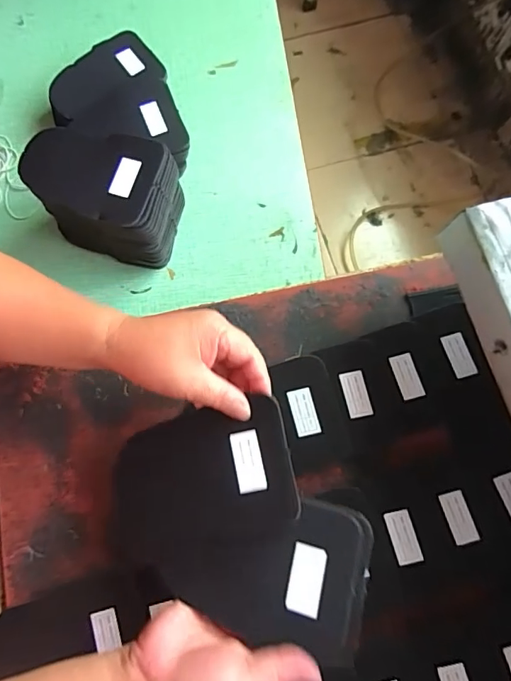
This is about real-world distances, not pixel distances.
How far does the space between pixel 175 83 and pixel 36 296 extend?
415mm

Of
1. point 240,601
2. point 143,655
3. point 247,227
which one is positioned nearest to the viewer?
point 143,655

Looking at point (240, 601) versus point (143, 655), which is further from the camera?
point (240, 601)

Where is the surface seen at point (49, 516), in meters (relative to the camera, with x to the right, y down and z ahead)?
(-0.187, 0.156, 0.416)

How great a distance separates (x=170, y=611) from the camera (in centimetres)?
33.9

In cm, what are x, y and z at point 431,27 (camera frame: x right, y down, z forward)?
(54.9, -99.6, 145.7)

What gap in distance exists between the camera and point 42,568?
40.8cm

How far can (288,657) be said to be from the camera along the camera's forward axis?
0.321 metres

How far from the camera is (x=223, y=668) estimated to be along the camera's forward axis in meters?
0.310

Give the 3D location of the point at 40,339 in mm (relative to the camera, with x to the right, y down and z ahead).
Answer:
(-171, -3, 352)

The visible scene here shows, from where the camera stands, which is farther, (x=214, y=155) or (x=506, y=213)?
(x=214, y=155)

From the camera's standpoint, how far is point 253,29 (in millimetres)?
631

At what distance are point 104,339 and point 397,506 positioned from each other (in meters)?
0.288

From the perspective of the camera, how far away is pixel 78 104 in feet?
1.790

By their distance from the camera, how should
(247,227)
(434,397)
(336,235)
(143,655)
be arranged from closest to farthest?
(143,655)
(434,397)
(247,227)
(336,235)

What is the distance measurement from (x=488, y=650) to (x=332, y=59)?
1.575 m

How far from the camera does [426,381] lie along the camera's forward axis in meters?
0.461

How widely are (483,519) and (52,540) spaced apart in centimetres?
37.5

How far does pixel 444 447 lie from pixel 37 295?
376 millimetres

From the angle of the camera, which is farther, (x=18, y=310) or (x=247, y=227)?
(x=247, y=227)

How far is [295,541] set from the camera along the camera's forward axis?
1.163ft

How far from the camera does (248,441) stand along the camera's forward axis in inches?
14.63

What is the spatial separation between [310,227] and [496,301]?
0.855ft
